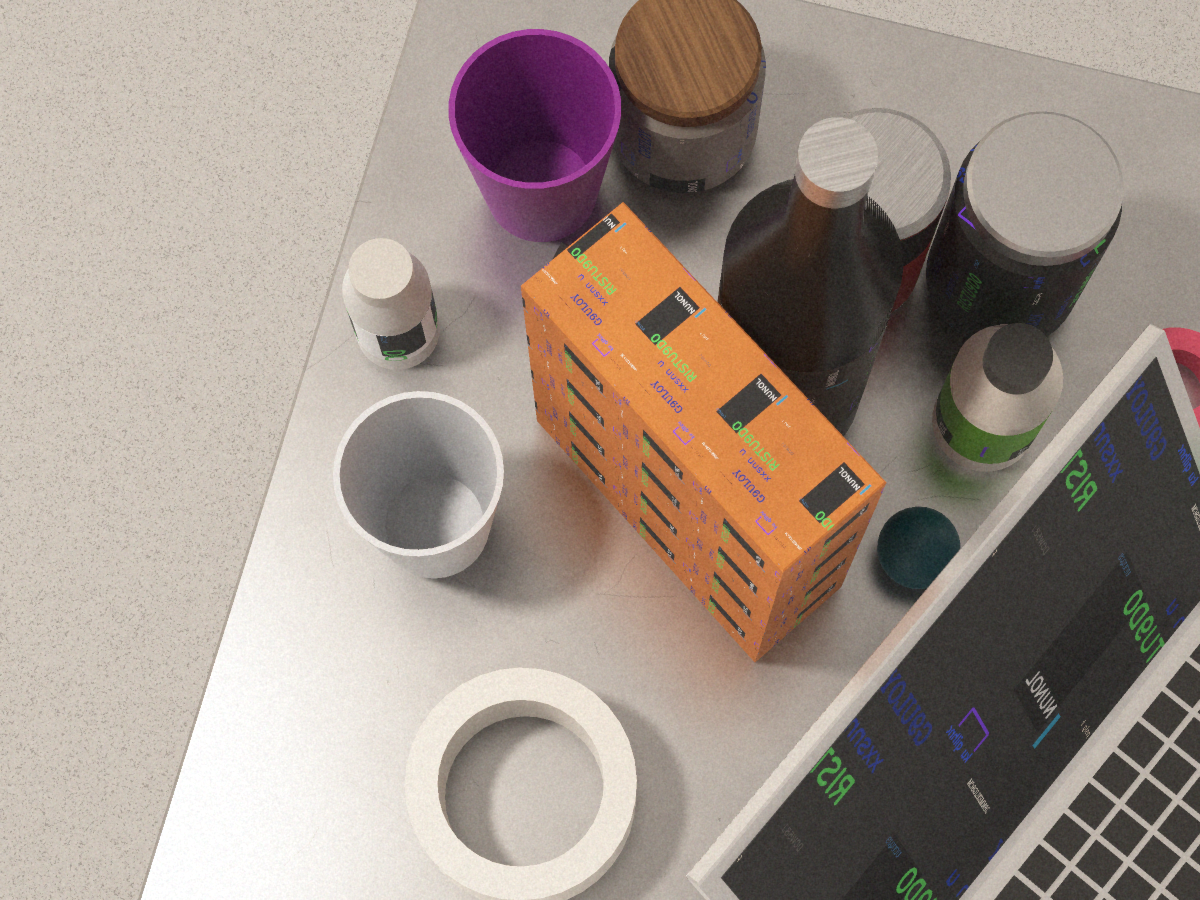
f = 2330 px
Prompt: distance from camera to the bottle at pixel x=390, y=305? Use centimetres.
Response: 109.3cm

Prompt: i need the depth for the cup at pixel x=536, y=129
Use centimetres.
Response: 118.5cm

Prompt: how far is it the jar at pixel x=1025, y=224 to the bottle at pixel x=390, y=305
Use centimetres.
Response: 29.5cm

Prompt: Give me the range from the camera to the jar at pixel x=1025, y=224. Use centimetres.
Response: 104.7cm

Prompt: Would the point at x=1075, y=662 be more than 50cm from the camera in this shot? True or false?
Response: true

Prompt: Q: distance between the cup at pixel x=536, y=129 and the point at x=839, y=785? Use centimetres.
Response: 39.6cm

Prompt: So how far is the point at x=1075, y=662 from the point at x=718, y=28? Use centimetres.
Response: 34.2cm

Prompt: How big is the depth gap between the point at x=470, y=317 and the point at x=839, y=785? Use centimetres.
Response: 21.0cm

